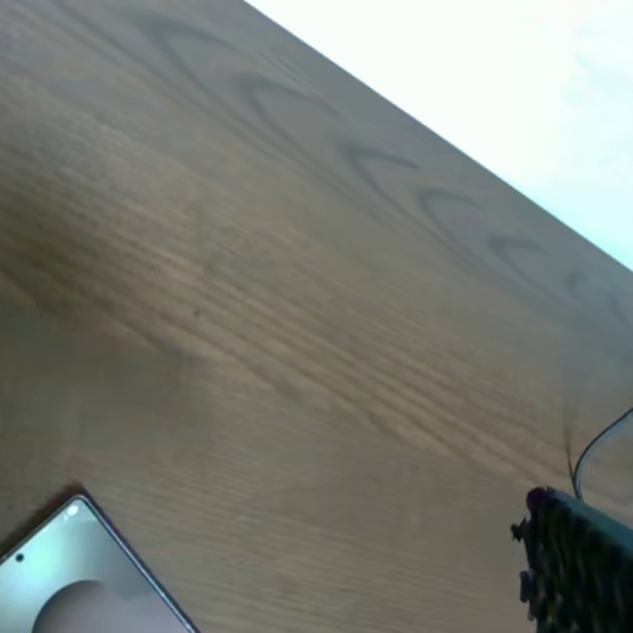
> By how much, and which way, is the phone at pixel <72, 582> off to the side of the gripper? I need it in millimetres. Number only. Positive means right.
-92
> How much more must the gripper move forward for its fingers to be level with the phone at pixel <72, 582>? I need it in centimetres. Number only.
12.0
